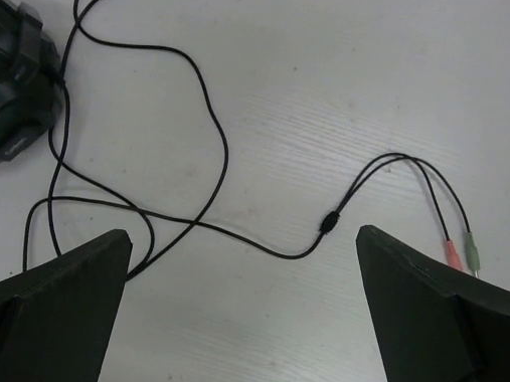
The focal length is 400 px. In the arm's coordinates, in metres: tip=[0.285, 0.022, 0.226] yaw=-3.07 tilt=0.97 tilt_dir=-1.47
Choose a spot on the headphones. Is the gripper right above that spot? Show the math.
Headphones: at (11, 104)
Spot straight below the gripper: (261, 228)
Offset right in the picture ≈ -0.188 m
Offset up in the picture ≈ 0.097 m
Picture right, in the arm's axes = (cos(yaw), sin(yaw)) = (cos(-3.07), sin(-3.07)) = (-0.997, -0.072)
Picture up, in the arm's axes = (-sin(yaw), cos(yaw)) = (0.072, -0.997)
Move = offset right * picture right + offset up * picture up = -0.188 * (-0.997, -0.072) + 0.097 * (0.072, -0.997) = (0.194, -0.083) m
Goal = tip + move = (0.285, 0.022) + (0.194, -0.083) = (0.479, -0.061) m
Distance to move = sqrt(0.194^2 + (-0.083)^2) = 0.211 m
Lined up (within 0.02 m)? 0.211 >= 0.02, so no
